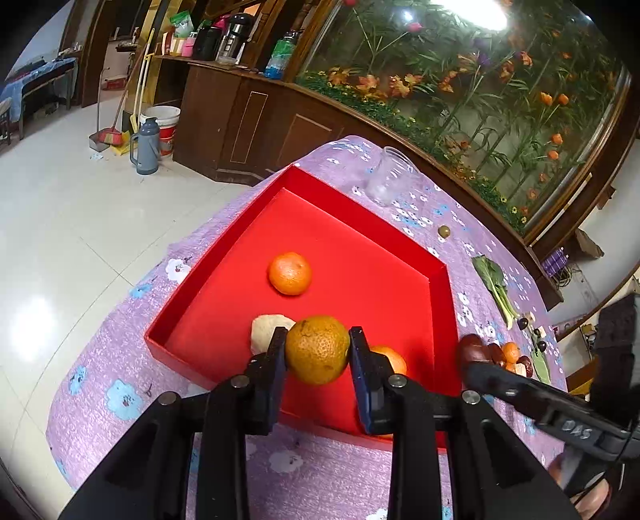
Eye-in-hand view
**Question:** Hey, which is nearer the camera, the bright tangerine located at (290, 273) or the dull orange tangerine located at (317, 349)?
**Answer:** I'd say the dull orange tangerine.

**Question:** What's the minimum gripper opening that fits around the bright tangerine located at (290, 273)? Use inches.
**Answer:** 1.4 inches

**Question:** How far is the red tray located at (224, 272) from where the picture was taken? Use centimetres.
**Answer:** The camera is 18.0 centimetres from the red tray located at (224, 272).

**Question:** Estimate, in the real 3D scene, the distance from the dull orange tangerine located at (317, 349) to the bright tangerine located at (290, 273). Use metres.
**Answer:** It comes to 0.086 metres.

